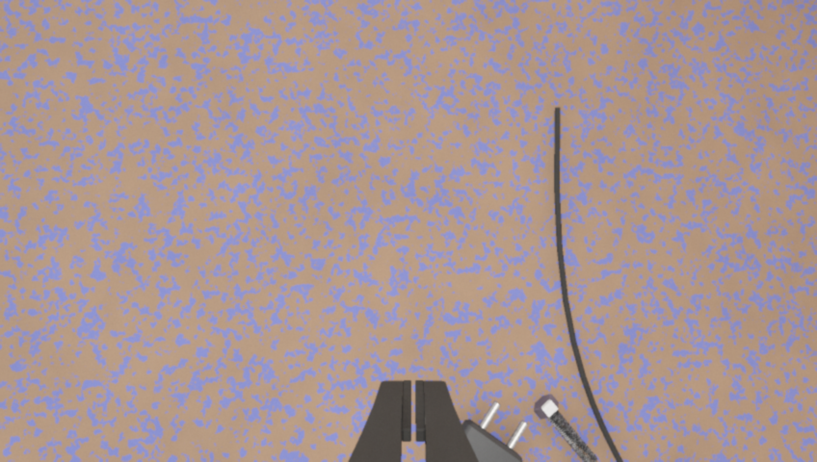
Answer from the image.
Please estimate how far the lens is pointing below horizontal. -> 81°
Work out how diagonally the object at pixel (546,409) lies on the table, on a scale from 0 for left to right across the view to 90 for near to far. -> 50°
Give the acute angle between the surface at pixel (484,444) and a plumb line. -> 90°
